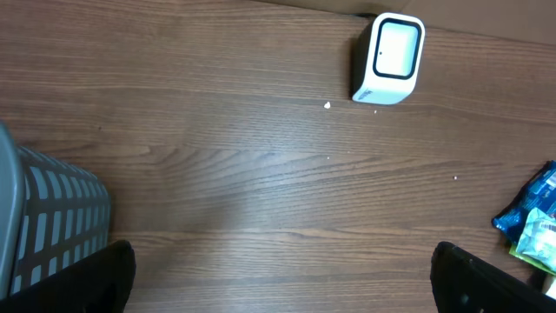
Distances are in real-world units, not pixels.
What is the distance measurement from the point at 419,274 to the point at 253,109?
1.310ft

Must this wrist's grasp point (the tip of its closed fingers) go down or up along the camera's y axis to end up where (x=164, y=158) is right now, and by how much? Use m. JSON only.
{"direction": "up", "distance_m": 0.032}

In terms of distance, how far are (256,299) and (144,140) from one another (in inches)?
11.51

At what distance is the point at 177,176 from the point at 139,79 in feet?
0.52

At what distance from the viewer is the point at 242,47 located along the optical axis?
0.46 meters

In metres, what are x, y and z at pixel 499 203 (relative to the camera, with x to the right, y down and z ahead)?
(0.420, 0.087, 0.534)

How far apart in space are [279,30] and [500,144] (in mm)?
480

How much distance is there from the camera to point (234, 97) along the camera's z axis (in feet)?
1.48

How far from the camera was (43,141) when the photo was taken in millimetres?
390

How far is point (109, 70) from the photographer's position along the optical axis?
41.7cm

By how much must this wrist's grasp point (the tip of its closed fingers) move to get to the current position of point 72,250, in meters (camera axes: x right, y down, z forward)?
(-0.190, 0.052, 0.161)

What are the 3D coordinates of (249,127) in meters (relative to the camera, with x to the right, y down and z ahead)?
(-0.048, -0.048, 0.451)

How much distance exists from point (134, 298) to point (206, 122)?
0.895 ft

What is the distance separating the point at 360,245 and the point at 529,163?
40.1cm

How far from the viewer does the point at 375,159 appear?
0.49 meters

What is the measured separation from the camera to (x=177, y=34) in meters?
0.44

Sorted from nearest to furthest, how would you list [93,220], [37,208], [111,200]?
[37,208] < [93,220] < [111,200]

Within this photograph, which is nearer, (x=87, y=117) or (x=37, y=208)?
(x=37, y=208)

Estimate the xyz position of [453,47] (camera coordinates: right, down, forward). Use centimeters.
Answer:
(34.0, -21.6, 54.8)

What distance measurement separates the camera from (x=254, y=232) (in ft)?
1.43

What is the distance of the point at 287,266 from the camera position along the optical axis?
0.44 metres

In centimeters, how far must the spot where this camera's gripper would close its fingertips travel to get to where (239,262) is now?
35.9

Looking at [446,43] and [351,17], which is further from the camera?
[446,43]

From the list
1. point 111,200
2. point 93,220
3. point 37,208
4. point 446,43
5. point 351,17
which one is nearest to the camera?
point 37,208

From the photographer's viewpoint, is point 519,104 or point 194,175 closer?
point 194,175

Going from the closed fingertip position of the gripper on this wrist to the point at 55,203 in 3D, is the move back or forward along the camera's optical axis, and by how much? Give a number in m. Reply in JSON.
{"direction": "forward", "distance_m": 0.129}

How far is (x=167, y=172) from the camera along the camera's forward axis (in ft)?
1.38
